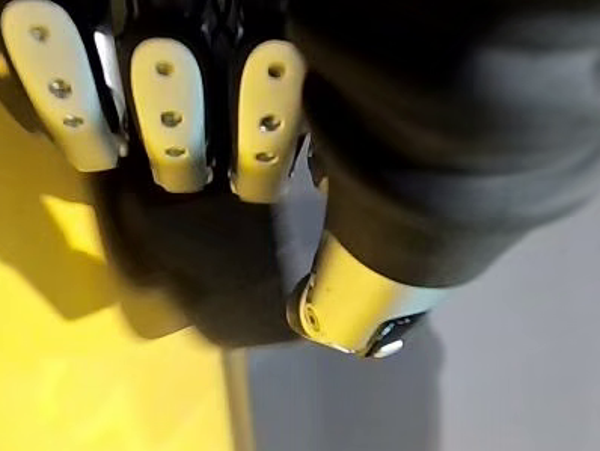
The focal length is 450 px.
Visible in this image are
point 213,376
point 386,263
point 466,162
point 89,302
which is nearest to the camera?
point 466,162

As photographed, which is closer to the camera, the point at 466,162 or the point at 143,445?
the point at 466,162

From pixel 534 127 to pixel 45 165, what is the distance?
0.160 meters

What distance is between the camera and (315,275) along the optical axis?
0.111 meters

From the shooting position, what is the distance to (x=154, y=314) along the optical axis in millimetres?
205

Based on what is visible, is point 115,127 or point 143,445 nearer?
point 115,127

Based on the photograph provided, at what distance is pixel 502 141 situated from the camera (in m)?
0.063

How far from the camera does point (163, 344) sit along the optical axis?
216 mm

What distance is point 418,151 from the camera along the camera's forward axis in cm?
5.8

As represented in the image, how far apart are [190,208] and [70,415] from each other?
12.6 centimetres

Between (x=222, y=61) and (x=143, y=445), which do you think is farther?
(x=143, y=445)

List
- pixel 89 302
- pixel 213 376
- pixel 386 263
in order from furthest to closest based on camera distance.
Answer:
pixel 213 376 → pixel 89 302 → pixel 386 263

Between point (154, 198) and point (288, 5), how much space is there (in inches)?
3.37

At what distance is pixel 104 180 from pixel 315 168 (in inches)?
3.26

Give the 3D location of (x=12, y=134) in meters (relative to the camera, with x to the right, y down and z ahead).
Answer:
(-0.104, -0.033, 0.156)

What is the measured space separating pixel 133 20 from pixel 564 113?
0.063 m

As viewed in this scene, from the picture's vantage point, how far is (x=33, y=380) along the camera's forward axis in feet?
0.557

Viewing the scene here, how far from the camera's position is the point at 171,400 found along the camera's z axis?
22.4cm

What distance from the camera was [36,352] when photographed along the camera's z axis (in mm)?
171

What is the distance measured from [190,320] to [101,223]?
0.052 m

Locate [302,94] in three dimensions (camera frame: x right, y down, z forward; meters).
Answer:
(0.000, -0.020, 0.070)

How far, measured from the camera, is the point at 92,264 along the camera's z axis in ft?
0.563

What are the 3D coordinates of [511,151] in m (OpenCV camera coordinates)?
(0.027, -0.010, 0.065)
